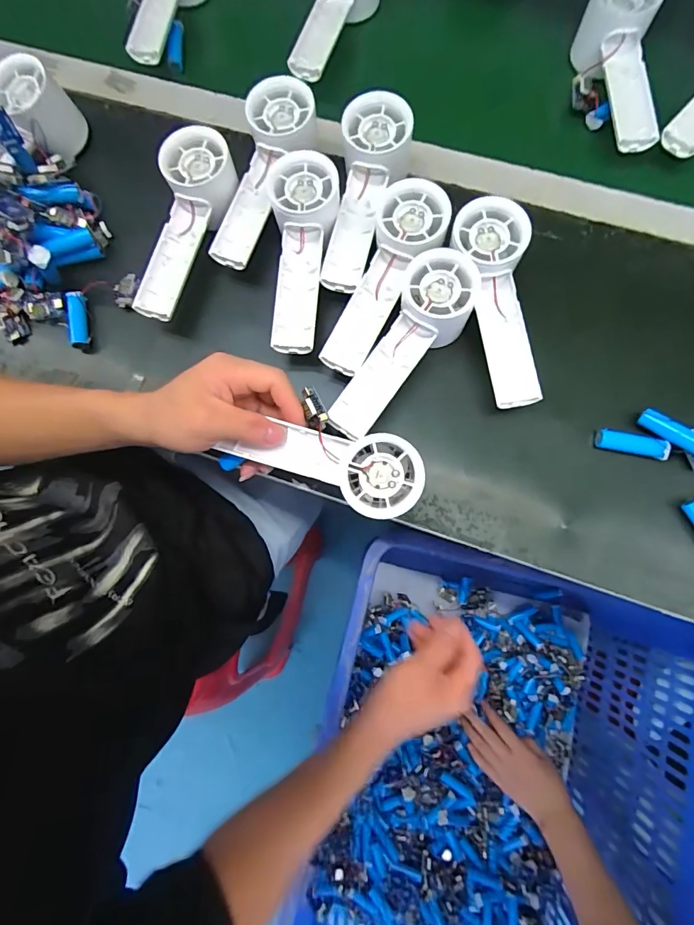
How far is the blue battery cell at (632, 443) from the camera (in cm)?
34.2
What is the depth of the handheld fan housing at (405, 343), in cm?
35.3
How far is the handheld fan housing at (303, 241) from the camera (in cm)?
36.2
